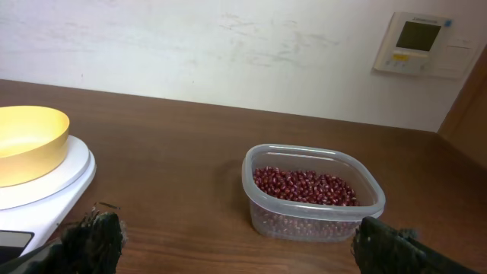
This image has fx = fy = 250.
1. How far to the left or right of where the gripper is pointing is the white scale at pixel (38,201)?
left by 0.222 metres
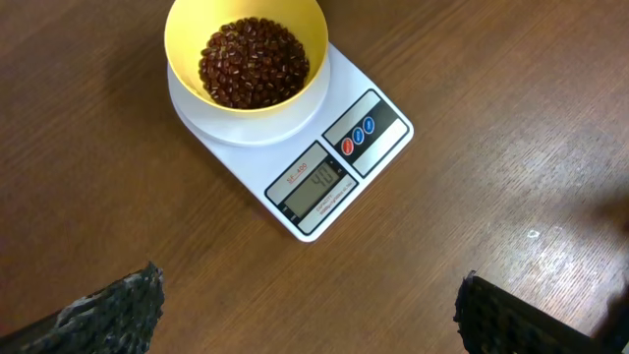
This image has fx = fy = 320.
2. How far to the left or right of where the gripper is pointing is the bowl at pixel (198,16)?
left by 0.094 metres
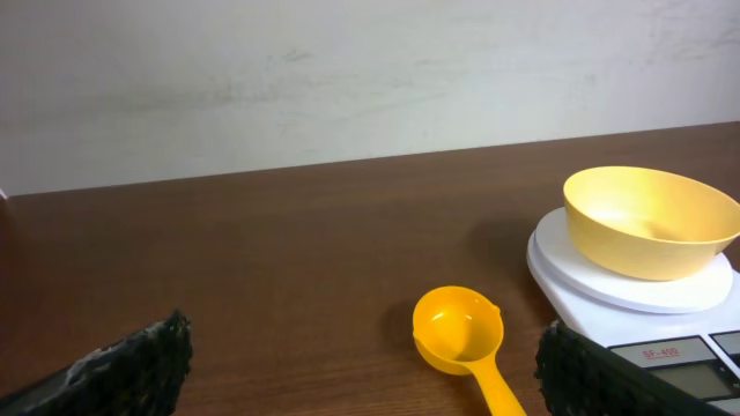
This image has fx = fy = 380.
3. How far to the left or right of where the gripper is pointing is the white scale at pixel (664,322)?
right by 0.211 metres
